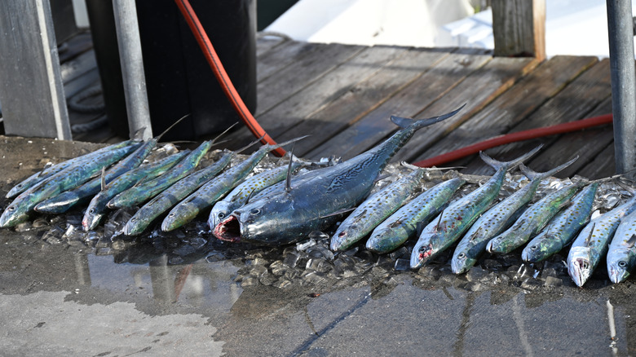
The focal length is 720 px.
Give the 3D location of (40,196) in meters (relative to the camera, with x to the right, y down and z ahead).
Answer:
(-1.22, 0.08, 3.18)

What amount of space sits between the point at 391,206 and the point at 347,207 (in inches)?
6.8

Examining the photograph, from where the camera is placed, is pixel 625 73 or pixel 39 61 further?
pixel 39 61

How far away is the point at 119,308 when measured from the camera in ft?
8.30

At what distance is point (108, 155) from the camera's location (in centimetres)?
353

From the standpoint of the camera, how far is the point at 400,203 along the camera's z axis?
289cm

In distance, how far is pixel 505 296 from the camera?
7.92 ft

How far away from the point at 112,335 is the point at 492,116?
11.7 ft

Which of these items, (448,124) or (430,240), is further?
(448,124)

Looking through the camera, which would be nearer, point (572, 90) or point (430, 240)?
point (430, 240)

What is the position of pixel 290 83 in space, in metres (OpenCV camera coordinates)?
(-0.23, -0.80, 6.10)

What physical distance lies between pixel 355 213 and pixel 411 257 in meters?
0.33

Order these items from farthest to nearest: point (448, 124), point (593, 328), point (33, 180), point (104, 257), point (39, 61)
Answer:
point (448, 124), point (39, 61), point (33, 180), point (104, 257), point (593, 328)

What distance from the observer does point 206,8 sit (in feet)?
15.5

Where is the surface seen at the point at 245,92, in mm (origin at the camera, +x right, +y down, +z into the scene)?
(-527, -628, 5289)

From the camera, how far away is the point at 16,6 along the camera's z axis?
3.98 metres

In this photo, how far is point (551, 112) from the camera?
515 centimetres

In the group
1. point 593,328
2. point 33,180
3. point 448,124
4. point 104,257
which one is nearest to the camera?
point 593,328

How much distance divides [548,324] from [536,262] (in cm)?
33

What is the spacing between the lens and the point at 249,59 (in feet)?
17.1

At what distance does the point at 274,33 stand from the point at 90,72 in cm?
177

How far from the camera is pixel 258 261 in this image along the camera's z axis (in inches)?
108

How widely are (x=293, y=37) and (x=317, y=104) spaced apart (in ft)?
5.95
